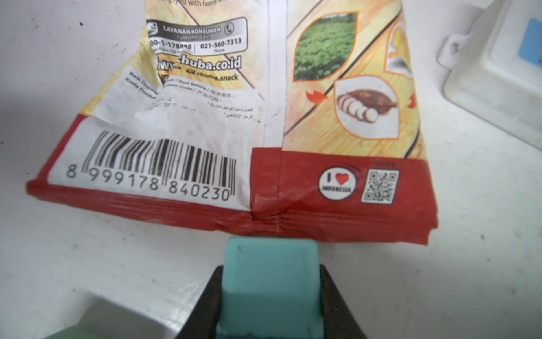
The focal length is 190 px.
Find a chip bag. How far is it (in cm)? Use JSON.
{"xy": [251, 130], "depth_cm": 10.2}
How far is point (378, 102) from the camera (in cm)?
8.6
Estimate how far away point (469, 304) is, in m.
0.10
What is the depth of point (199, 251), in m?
0.10
